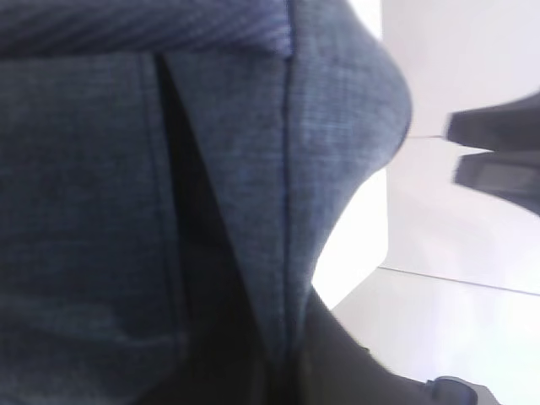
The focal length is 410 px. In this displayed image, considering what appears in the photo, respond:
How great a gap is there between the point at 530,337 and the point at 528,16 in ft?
1.642

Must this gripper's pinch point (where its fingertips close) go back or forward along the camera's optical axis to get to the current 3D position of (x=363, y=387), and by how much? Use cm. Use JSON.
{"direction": "back", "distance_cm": 5.5}

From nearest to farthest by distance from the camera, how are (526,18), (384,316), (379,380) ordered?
1. (379,380)
2. (526,18)
3. (384,316)

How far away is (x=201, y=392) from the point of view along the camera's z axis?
0.063 m

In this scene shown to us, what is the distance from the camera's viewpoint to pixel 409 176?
71.2 cm

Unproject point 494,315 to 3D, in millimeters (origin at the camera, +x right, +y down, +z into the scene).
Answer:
(378, 213, 707)

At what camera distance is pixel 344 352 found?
77 millimetres

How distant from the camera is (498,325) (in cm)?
70.8

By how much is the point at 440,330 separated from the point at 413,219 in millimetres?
214

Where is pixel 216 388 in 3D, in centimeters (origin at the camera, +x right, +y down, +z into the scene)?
(-0.8, 3.1, 6.5)

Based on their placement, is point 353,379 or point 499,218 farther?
point 499,218

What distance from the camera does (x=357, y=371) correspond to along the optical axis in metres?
0.070

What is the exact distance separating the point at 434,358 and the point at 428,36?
22.37 inches

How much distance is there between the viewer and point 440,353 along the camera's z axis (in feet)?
2.525

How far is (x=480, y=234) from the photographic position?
2.244ft

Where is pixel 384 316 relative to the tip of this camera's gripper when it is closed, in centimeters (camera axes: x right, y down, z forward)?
(21.6, 21.0, 68.0)

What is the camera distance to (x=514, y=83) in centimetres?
61.5

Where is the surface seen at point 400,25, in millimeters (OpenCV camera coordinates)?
(204, -255, 655)

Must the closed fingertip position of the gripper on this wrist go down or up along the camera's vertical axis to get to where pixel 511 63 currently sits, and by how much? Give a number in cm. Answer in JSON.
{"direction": "up", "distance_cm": 21.8}

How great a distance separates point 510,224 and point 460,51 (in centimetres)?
27.8

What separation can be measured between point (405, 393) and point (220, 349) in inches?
1.28

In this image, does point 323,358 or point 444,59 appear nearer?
point 323,358

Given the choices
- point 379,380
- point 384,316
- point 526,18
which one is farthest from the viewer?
point 384,316

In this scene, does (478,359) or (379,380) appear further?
(478,359)

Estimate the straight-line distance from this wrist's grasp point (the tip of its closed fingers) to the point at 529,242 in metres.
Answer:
0.665

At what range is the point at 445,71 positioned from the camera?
64.7 cm

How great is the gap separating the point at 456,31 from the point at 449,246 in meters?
0.347
